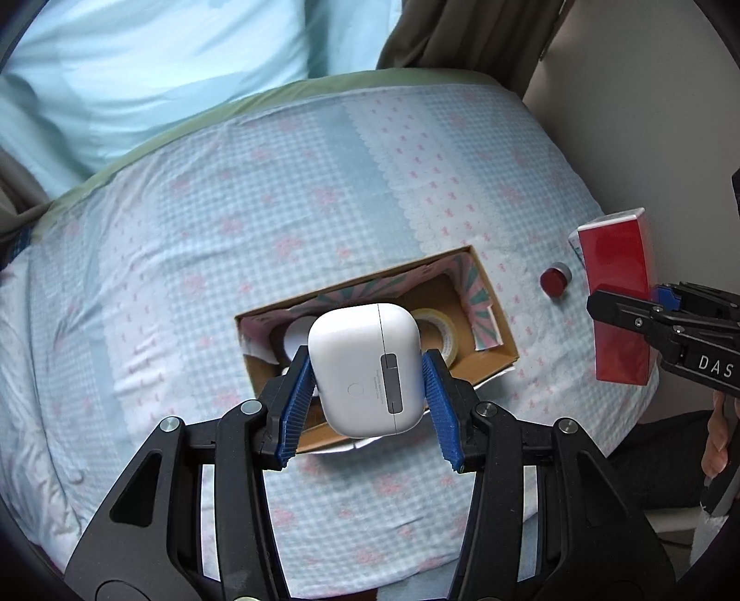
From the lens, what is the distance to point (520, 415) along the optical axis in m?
0.391

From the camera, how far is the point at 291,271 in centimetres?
42.3

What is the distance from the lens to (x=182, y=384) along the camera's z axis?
356mm

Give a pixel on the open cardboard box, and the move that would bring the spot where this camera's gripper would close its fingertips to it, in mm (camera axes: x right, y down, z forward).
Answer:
(489, 305), offset (158, -5, 224)

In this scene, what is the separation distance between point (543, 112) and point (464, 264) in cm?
77.0

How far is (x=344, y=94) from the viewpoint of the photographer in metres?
0.533

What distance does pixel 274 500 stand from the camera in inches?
12.65

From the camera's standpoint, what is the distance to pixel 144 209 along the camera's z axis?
424 mm

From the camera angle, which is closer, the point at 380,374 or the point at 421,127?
the point at 380,374

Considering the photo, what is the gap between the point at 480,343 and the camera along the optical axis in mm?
397

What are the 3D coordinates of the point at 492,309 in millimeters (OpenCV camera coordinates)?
(161, 35, 349)

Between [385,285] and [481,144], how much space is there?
0.410 metres

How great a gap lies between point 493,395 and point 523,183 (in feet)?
1.405

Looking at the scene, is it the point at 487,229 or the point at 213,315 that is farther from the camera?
the point at 487,229

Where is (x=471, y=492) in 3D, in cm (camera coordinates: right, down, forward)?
(16.2, 33.7, 34.7)

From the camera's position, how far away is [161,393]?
34.5 cm

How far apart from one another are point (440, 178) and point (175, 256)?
0.495 m

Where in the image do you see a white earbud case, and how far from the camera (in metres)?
[366,368], 0.095 metres

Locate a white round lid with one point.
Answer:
(295, 339)

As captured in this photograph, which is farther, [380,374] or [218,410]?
[218,410]
